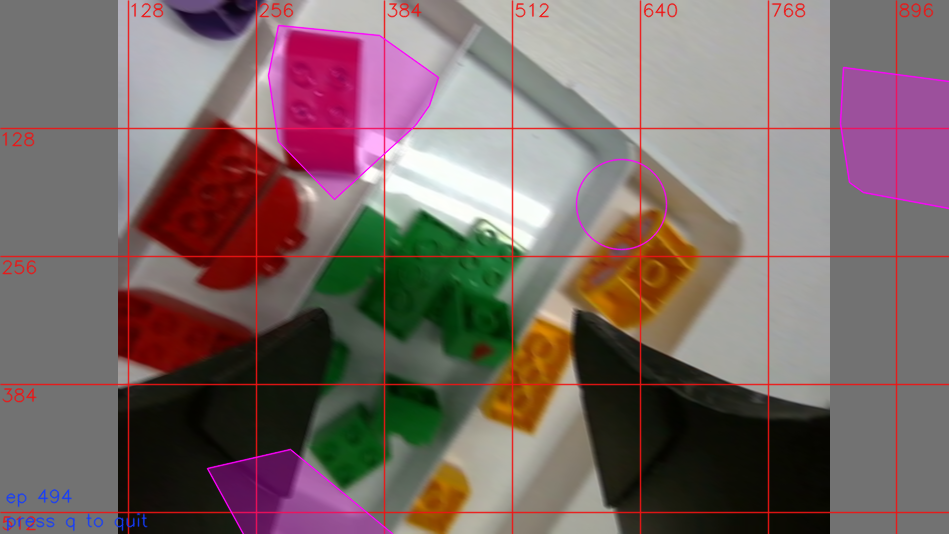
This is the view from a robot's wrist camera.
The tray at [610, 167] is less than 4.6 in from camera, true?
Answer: no
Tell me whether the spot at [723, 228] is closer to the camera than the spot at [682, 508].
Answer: no
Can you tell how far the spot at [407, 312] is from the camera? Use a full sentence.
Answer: Relative to the camera, the spot at [407, 312] sits at a depth of 9.1 in.
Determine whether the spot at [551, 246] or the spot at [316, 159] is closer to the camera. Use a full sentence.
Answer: Between the spot at [551, 246] and the spot at [316, 159], the lens is nearest to the spot at [316, 159].
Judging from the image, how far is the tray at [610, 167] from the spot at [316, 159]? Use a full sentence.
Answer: Between the tray at [610, 167] and the spot at [316, 159], the distance is 6.1 in.
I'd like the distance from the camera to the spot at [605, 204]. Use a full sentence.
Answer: The distance from the camera to the spot at [605, 204] comes out to 8.9 in.
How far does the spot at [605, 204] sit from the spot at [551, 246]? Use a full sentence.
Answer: The segment joining the spot at [551, 246] and the spot at [605, 204] has a length of 1.7 in.
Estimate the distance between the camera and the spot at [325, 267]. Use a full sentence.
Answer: From the lens, the spot at [325, 267] is about 8.2 in away.
